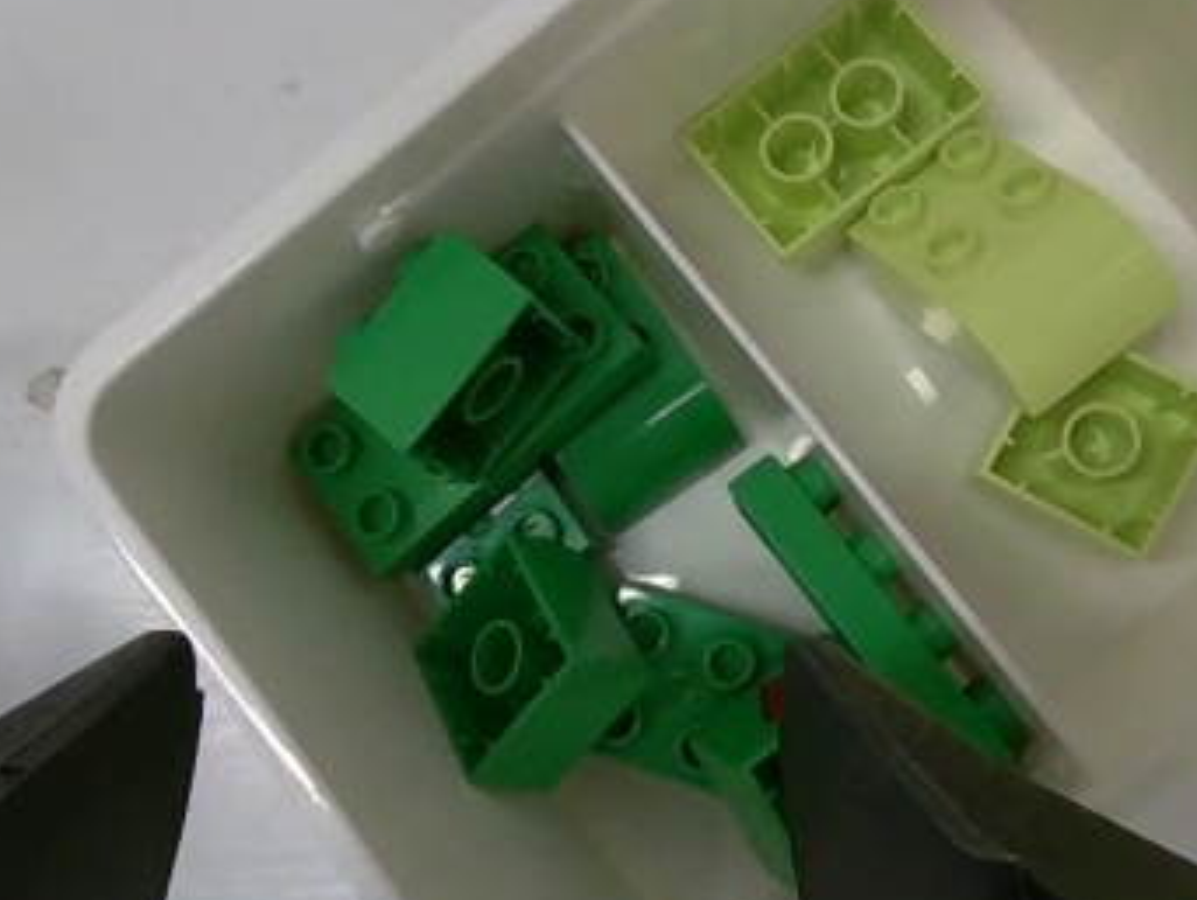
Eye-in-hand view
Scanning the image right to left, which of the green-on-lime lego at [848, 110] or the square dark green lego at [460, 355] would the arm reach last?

the square dark green lego

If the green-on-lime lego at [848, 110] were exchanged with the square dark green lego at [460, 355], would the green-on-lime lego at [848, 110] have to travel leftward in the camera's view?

yes

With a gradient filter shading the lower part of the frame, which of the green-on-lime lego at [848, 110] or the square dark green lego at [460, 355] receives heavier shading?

the square dark green lego

